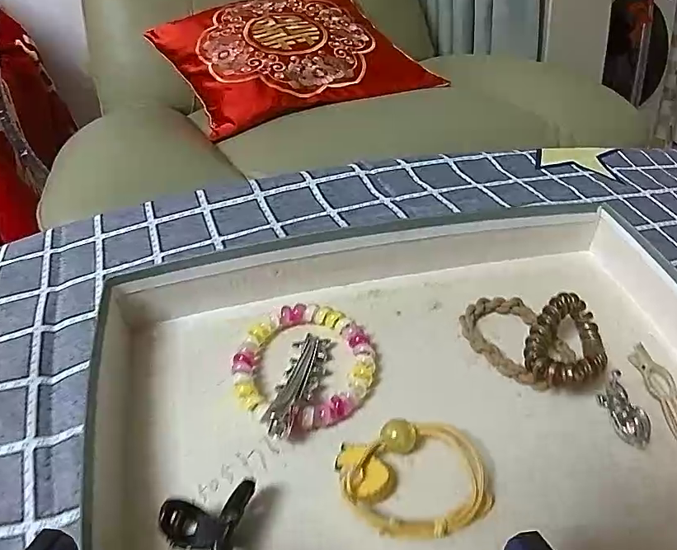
[request] Let me know whether the point at 641,47 is farther from the camera than 58 cm. Reply YES or NO.
[reply] YES
[request] Distance from camera to the point at 143,482: does it exceed 10 cm? Reply YES or NO.
[reply] YES
[request] For this image, determine the depth of the point at 187,67. Round it. Tell me briefly.
[reply] From the lens, the point at 187,67 is about 84 cm away.
[request] Give the depth of the point at 484,383 relative to the camera. Round it. Tell me briefly.
[reply] The point at 484,383 is at a depth of 21 cm.
[request] 200 cm — is the point at 295,83 closer than that to the camera? Reply YES or NO.
[reply] YES
[request] Estimate the true distance between the point at 350,242 and the point at 641,47. Round it. Tell me briefly.
[reply] From the point at 350,242 to the point at 641,47 it is 158 cm.
[request] Can you tell if the point at 220,176 is closer to the camera than the point at 350,242? Reply YES or NO.
[reply] NO
